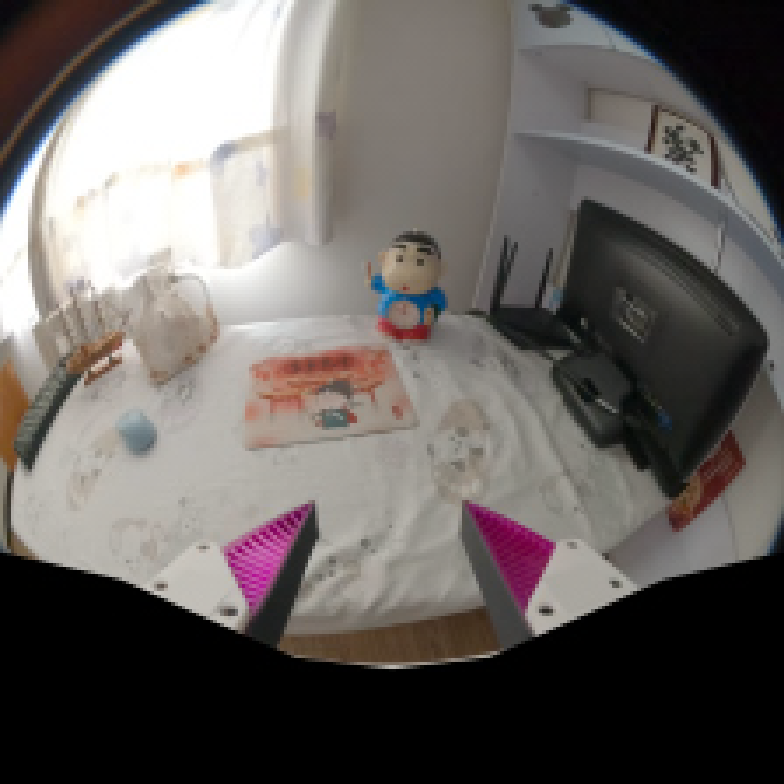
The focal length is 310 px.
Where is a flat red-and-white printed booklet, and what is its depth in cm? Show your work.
Location: (327, 393)
Opposite edges: (248, 406), (400, 385)
Apparent size = sqrt((400 - 248)^2 + (406 - 385)^2) = 153 px
Real size: about 25.8 cm
Depth = focal length * real size / apparent size = 310 * 25.8 / 153 = 52.3 cm
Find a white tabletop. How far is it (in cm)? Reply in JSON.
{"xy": [386, 484], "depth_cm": 38.7}
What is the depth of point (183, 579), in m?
0.067
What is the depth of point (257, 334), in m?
0.598
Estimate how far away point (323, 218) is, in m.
0.632
